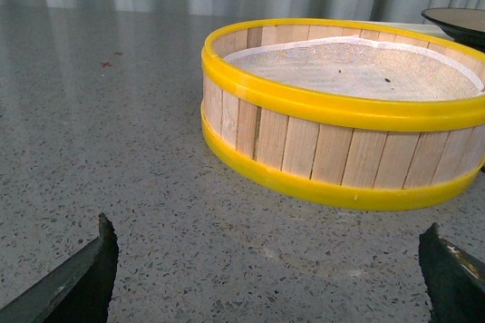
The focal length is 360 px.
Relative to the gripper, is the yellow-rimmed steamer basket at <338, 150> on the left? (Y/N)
N

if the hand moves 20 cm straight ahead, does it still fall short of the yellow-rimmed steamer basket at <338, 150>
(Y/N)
N

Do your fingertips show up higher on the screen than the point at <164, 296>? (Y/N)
Y

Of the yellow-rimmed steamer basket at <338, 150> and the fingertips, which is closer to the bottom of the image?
the fingertips

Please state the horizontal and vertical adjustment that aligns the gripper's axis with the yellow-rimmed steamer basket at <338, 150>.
right 4.9 cm; down 2.1 cm

